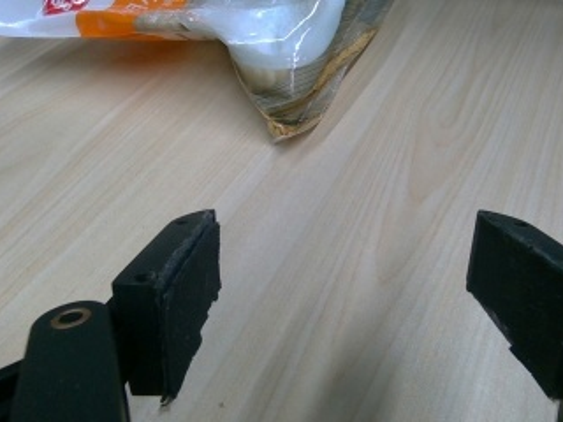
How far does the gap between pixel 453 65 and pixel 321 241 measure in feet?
0.47

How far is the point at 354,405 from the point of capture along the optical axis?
12.4 centimetres

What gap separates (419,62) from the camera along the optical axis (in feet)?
0.72

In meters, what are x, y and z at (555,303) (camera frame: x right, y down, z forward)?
(0.052, 0.018, 0.068)

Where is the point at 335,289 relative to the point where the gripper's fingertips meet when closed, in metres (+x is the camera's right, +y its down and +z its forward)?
(0.002, 0.023, 0.034)

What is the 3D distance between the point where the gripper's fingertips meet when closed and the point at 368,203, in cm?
6.0

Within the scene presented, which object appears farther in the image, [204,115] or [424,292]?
[204,115]

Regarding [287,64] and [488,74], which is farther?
[488,74]

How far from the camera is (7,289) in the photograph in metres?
0.15

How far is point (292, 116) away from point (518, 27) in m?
0.17

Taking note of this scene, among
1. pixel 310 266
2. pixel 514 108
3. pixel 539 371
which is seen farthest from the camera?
pixel 514 108

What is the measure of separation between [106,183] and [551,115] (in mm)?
228

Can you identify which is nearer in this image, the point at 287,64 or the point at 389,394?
the point at 389,394

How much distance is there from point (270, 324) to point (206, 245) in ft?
0.20

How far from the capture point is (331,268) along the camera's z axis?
0.15 meters

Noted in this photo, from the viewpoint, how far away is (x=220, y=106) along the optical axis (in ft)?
0.68

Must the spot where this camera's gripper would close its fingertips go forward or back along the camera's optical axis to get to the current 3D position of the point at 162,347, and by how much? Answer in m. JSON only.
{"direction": "back", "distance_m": 0.043}

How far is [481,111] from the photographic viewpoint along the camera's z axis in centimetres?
19.6

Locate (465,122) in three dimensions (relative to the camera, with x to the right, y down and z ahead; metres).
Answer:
(0.096, -0.046, 0.192)

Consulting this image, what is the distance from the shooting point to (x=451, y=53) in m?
0.22

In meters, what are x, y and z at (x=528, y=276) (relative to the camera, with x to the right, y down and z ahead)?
(0.052, 0.014, 0.075)

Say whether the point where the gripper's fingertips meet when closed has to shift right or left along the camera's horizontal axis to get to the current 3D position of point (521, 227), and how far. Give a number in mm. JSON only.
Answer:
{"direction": "right", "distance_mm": 37}

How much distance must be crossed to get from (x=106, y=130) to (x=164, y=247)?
14.4cm

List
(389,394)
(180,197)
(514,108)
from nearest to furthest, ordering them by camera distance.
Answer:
(389,394)
(180,197)
(514,108)

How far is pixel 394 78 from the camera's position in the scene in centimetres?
21.4

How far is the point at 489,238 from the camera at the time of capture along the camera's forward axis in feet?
0.29

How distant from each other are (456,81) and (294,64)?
0.322 feet
